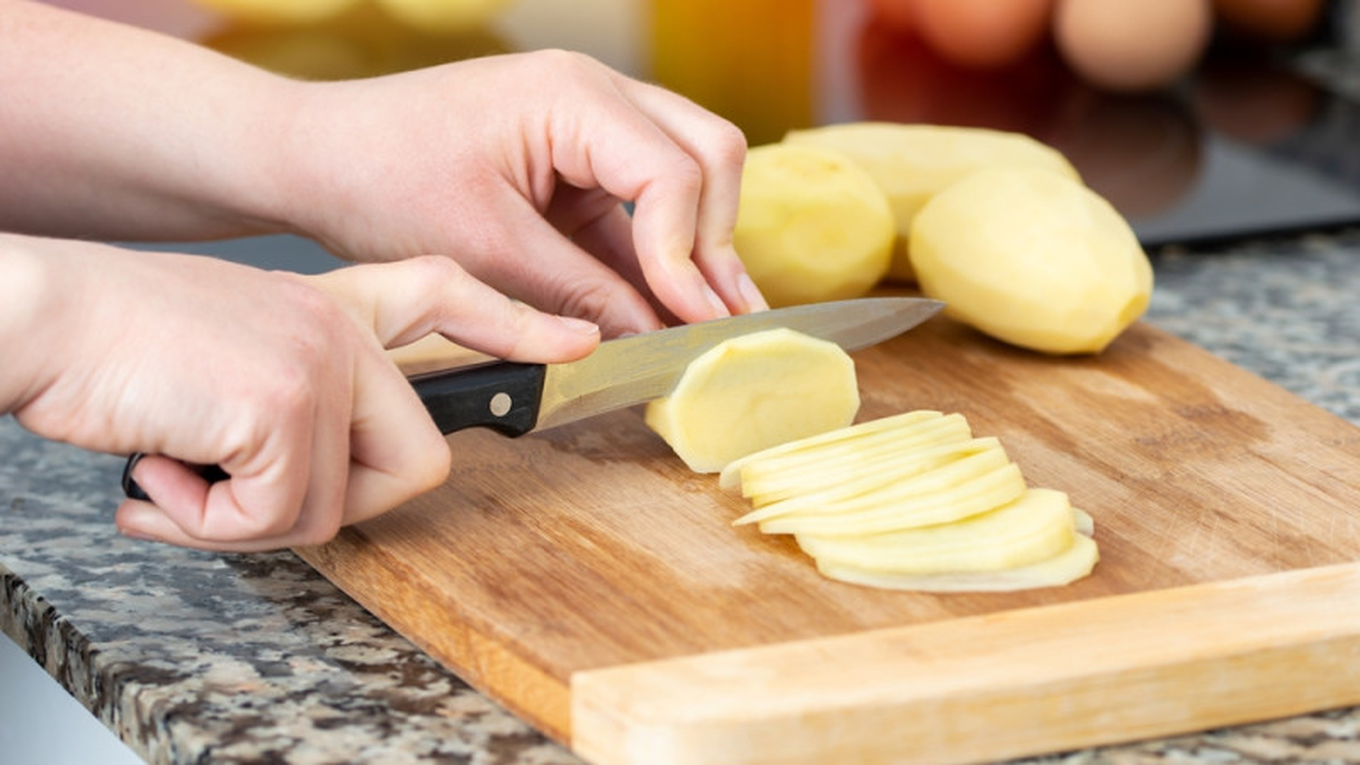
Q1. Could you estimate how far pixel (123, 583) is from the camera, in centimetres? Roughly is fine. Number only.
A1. 66

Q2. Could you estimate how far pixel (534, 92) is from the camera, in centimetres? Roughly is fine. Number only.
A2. 71

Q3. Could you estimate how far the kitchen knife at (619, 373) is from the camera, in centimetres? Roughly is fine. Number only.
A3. 68

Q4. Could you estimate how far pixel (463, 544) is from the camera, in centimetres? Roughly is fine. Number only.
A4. 64

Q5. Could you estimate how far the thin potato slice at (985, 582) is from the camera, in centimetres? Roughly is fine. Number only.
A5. 62

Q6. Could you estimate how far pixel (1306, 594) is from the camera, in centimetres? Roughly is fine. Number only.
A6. 62

